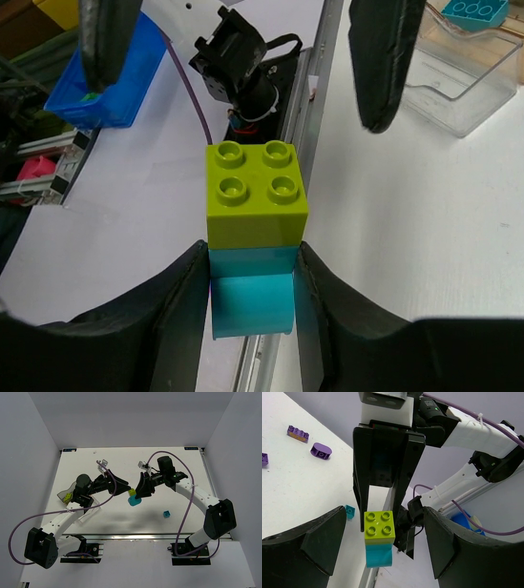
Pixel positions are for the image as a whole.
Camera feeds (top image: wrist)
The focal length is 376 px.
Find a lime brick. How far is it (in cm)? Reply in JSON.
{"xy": [255, 193], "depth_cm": 11.8}
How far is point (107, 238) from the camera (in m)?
0.62
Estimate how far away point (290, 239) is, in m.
0.13
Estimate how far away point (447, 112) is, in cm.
36.5
